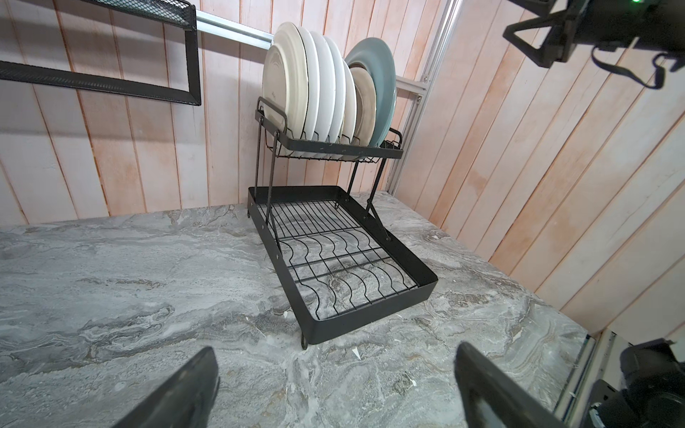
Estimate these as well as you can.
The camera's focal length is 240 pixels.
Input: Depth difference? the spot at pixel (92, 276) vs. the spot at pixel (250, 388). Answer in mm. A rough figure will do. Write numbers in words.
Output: Seventy-nine millimetres.
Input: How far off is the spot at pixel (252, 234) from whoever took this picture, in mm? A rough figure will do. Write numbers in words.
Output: Five hundred seventy-three millimetres.
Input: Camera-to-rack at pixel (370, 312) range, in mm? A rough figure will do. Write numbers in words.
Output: Three hundred ninety-one millimetres.
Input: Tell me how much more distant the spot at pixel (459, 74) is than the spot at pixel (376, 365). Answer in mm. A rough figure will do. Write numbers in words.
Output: Four hundred fifteen millimetres.
